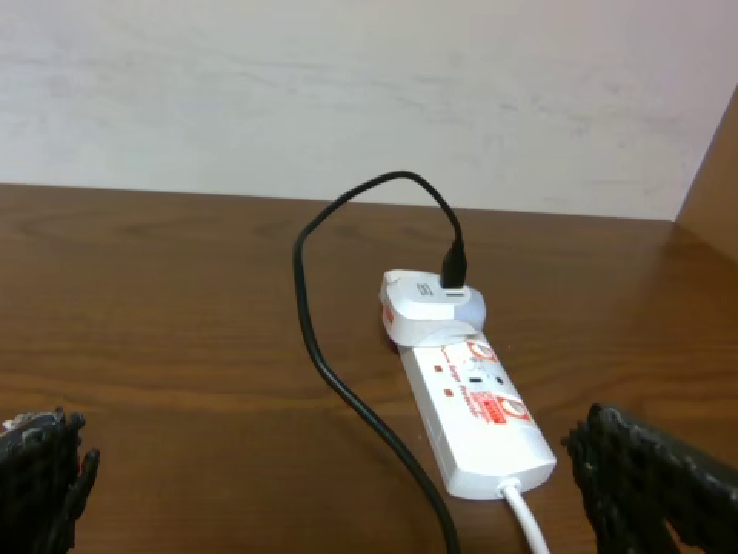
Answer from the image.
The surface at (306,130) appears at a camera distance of 58 centimetres.
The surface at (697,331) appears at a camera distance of 48 centimetres.
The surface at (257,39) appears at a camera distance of 51 centimetres.
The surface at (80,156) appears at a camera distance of 54 centimetres.
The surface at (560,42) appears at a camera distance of 58 centimetres.
